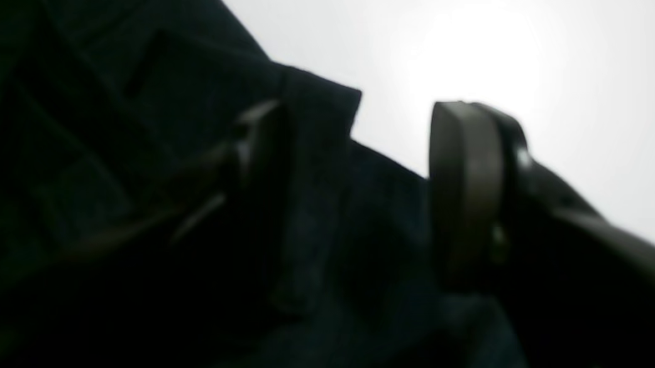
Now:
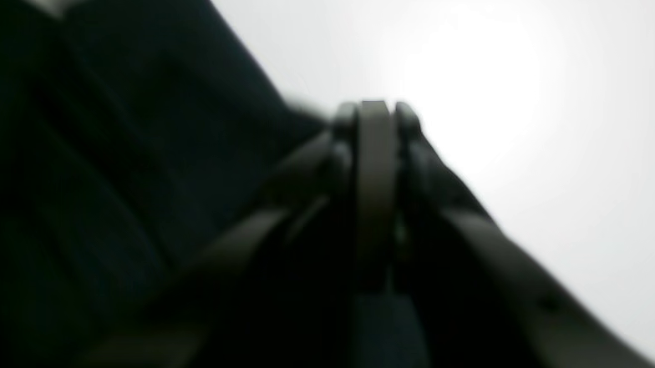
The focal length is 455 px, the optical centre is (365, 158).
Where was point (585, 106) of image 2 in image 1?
[596, 75]
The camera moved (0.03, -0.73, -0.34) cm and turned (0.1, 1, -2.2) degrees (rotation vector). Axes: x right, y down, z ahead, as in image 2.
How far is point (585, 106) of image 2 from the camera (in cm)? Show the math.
In image 1: (596, 75)
Lens distortion: small
Without the rotation = (596, 75) rotated by (-0.1, -1, 2.2) degrees = (589, 85)
Parallax in y = 85 − 106 = -21 px
Pixels from centre = 85 − 158 = -73 px
Depth = (focal length × move down − pixels from centre × move ahead) / parallax = (455 × (-0.73) − (-73) × (-0.34)) / (-21) = (-332.15 − 24.82) / (-21) = -356.97 / (-21) = 17.0 cm
